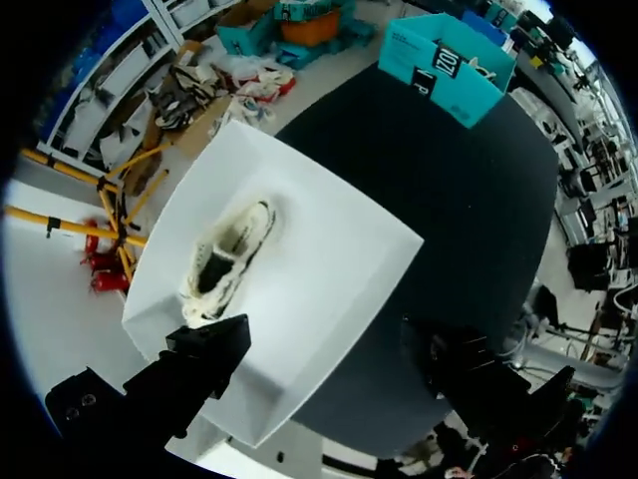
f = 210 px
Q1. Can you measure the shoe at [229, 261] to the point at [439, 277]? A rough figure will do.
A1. Approx. 35 cm

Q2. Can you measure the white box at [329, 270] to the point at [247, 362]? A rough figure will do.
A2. Approx. 24 cm

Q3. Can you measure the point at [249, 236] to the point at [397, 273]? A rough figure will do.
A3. Approx. 22 cm

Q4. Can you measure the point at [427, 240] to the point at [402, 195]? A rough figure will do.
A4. Approx. 10 cm

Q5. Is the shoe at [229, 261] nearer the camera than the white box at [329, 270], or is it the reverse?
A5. The shoe

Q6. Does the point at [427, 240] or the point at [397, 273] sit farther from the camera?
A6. The point at [427, 240]

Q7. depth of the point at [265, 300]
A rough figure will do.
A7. Approx. 34 cm

